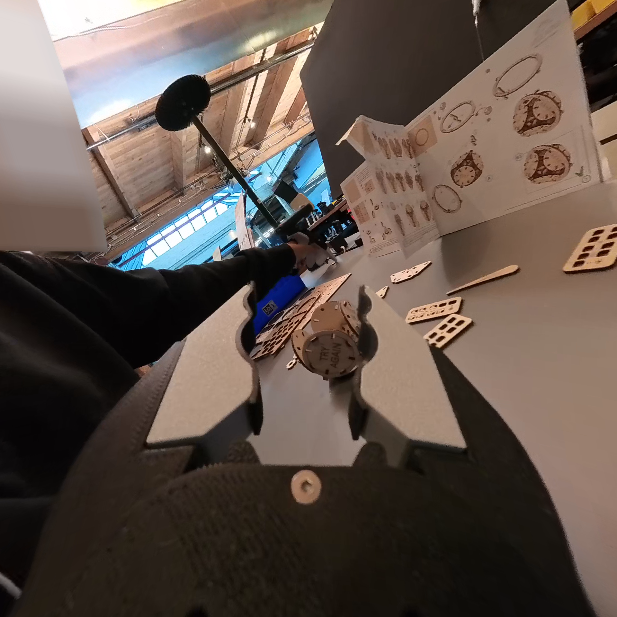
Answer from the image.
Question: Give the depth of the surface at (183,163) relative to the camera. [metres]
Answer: Approximately 4.974 m

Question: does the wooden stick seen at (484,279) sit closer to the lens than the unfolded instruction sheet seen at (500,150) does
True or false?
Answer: True

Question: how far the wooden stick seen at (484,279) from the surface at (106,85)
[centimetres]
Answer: Approximately 303.9 cm

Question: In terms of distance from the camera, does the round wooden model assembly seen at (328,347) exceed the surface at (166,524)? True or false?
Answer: True

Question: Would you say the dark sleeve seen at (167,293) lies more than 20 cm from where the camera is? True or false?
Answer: True

